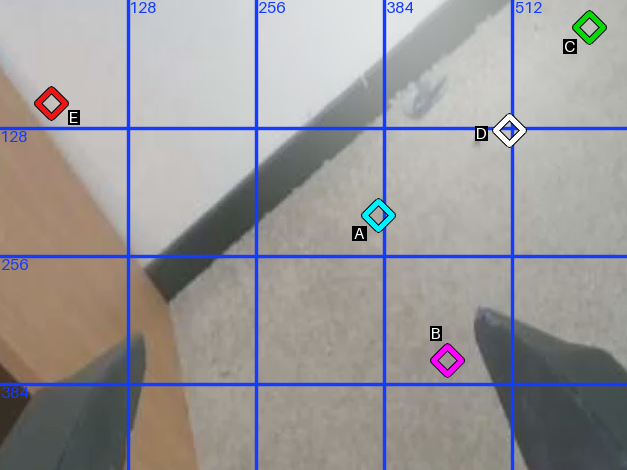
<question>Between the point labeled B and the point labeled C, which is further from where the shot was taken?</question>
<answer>The point labeled C.</answer>
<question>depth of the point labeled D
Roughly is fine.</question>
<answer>653 millimeters.</answer>
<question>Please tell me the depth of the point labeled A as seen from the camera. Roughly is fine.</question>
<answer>671 millimeters.</answer>
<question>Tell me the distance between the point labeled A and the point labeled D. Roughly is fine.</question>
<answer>168 millimeters.</answer>
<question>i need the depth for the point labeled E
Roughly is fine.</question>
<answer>608 millimeters.</answer>
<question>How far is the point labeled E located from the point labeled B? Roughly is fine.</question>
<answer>491 millimeters.</answer>
